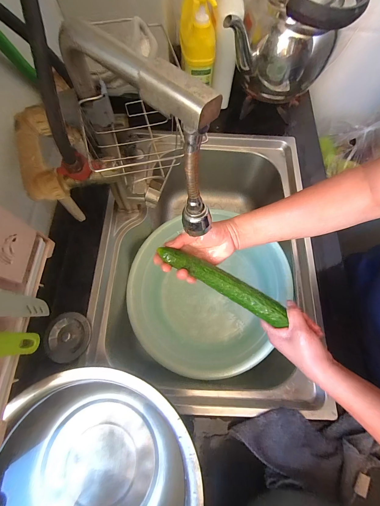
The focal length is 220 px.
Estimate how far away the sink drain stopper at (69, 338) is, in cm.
39.3
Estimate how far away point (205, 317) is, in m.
0.483
